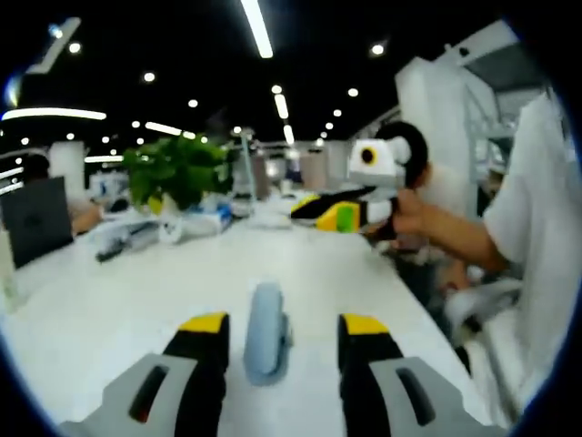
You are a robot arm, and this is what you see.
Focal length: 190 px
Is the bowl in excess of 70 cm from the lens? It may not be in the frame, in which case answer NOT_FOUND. NOT_FOUND
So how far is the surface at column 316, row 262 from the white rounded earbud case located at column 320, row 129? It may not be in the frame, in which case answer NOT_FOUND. NOT_FOUND
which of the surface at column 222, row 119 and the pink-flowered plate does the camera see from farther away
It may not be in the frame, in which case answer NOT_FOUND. NOT_FOUND
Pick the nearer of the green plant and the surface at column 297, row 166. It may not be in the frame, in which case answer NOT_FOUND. the green plant
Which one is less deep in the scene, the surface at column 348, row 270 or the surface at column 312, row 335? the surface at column 312, row 335
